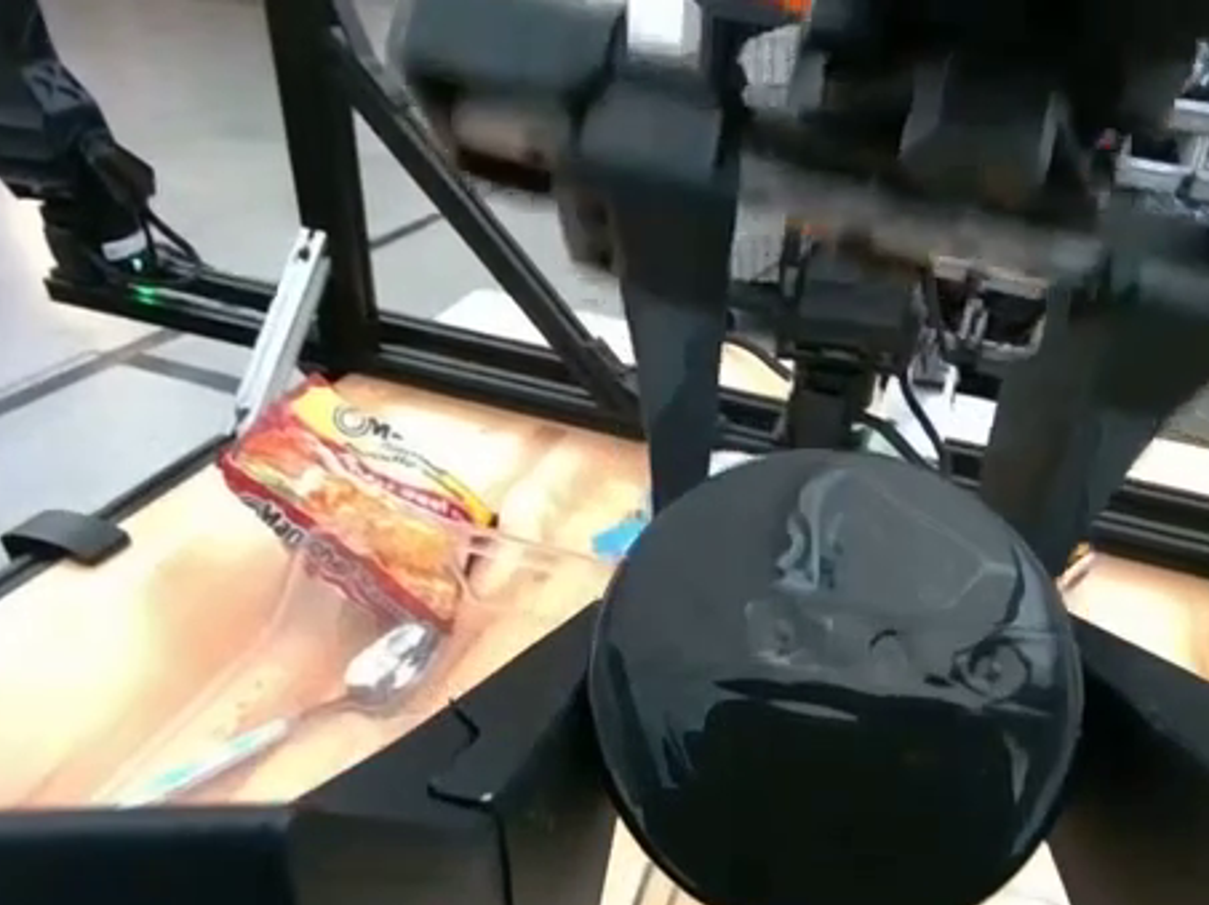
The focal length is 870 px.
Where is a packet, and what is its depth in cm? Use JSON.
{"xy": [361, 505], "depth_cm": 40.6}
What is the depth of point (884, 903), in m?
0.072
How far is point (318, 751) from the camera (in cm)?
37.2
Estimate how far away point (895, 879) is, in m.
0.072
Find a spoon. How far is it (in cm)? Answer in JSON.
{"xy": [390, 666], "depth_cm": 40.3}
